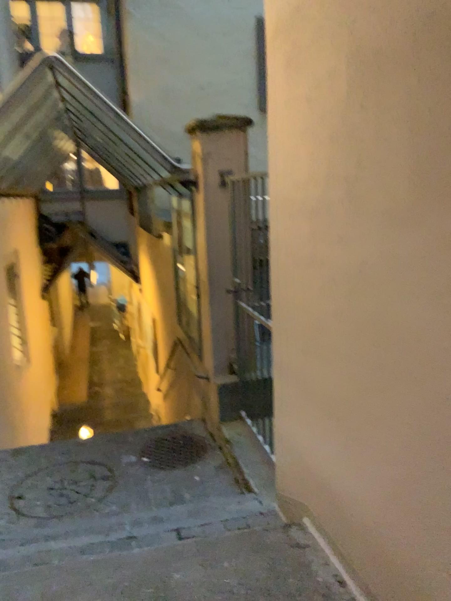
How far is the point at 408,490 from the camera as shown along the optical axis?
1300mm

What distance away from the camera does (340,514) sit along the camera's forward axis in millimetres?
1734

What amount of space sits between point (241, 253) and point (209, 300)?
43cm

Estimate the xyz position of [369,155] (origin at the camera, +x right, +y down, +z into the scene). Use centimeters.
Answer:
(39, -38, 137)

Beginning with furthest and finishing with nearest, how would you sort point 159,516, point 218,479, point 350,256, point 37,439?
point 37,439 > point 218,479 > point 159,516 > point 350,256

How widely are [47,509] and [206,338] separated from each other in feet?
4.95

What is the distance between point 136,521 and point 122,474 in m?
0.93

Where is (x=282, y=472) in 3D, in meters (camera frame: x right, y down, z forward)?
(0.26, 0.82, 2.31)

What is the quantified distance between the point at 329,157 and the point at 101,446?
3.03 metres

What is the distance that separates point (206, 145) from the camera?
3.52 metres

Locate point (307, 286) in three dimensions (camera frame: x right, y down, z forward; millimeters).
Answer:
(311, -28, 1873)

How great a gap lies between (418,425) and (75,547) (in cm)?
168

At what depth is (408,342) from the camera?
122 centimetres

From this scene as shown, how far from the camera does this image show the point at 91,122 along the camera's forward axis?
4074 millimetres

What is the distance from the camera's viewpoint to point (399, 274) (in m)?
1.24

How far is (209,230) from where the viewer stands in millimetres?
3600

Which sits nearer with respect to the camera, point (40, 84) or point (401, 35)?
point (401, 35)

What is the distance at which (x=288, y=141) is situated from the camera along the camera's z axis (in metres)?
1.88

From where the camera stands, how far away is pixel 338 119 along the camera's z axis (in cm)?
152

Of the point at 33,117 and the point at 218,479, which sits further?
the point at 33,117

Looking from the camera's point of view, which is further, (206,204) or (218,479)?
(206,204)

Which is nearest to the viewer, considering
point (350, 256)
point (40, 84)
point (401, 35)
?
point (401, 35)

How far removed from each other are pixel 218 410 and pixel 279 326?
1648 mm
